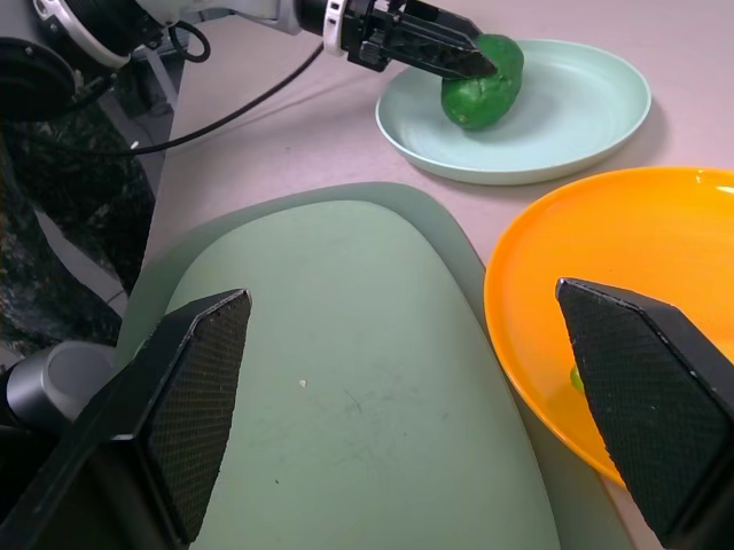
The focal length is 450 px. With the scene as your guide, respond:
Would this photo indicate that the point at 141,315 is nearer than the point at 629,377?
No

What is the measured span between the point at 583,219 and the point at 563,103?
139 millimetres

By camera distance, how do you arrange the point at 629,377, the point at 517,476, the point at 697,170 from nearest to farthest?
the point at 629,377 → the point at 517,476 → the point at 697,170

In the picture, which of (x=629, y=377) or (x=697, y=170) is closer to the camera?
(x=629, y=377)

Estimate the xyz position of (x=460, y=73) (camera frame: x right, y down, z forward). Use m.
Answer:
(0.069, -0.139, 0.311)

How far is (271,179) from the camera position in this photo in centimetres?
34.8

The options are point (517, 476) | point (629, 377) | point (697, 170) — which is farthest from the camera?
point (697, 170)

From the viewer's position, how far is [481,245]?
0.883 feet

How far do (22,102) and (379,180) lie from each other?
0.822 feet

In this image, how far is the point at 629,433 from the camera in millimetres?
76

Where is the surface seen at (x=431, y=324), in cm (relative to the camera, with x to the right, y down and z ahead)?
(3.7, 2.6, 23.6)

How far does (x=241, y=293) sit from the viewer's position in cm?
9.7

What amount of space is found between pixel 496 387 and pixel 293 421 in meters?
0.096

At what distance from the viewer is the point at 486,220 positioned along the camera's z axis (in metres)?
0.283

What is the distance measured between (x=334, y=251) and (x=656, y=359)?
0.727 feet

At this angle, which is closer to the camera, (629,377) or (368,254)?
(629,377)

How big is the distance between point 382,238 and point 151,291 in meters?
0.150

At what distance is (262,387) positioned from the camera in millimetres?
228

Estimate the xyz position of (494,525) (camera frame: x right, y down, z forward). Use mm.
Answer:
(51, 96, 170)

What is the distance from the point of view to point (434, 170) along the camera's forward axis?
30.9 cm

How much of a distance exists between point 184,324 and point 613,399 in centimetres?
7.6

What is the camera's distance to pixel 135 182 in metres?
0.741

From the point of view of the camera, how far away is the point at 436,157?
1.061 ft
